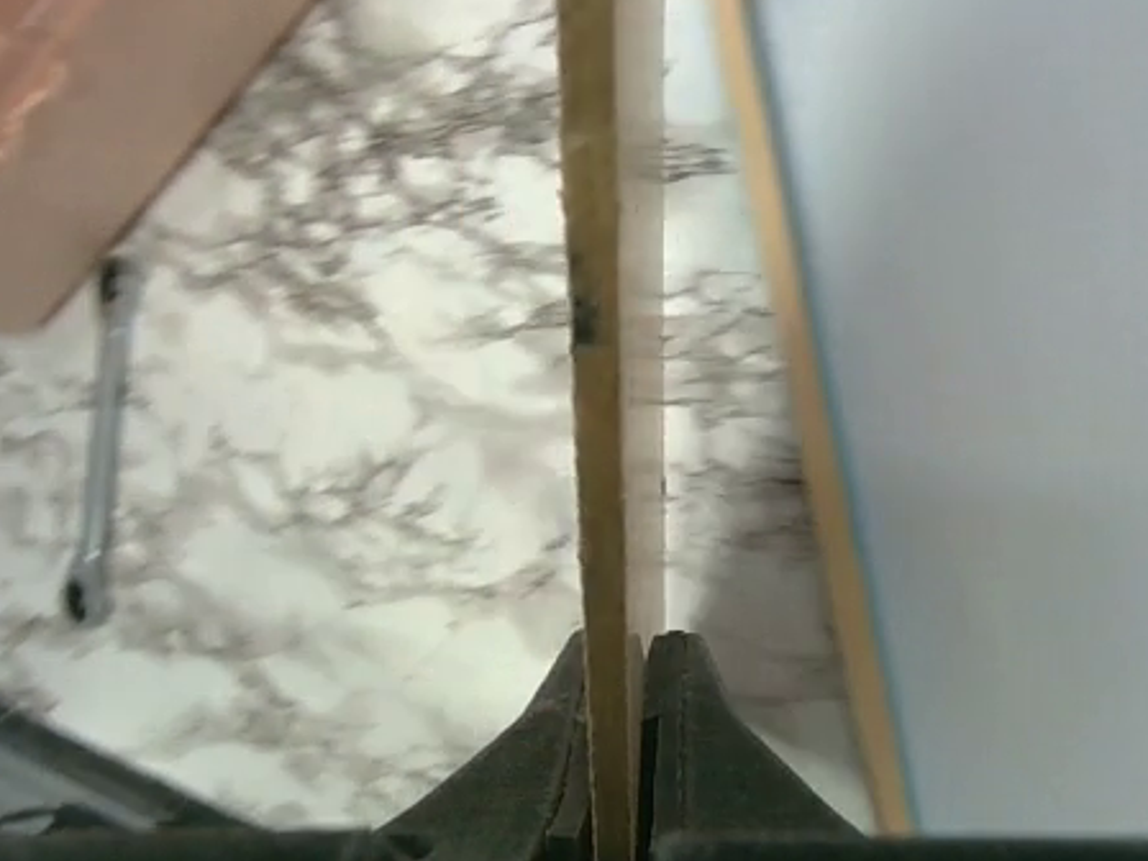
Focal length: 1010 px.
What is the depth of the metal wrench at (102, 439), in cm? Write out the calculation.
Real span ≈ 22.9 cm
Edge pixels: (84, 624), (121, 257)
Span in pixels = sqrt((121 - 84)^2 + (624 - 257)^2) = 369 px
Depth = focal length * real span / span in pixels = 1010 * 22.9 / 369 = 62.7 cm
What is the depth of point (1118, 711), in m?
0.361
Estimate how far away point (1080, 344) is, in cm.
36.2
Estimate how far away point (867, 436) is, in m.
0.400
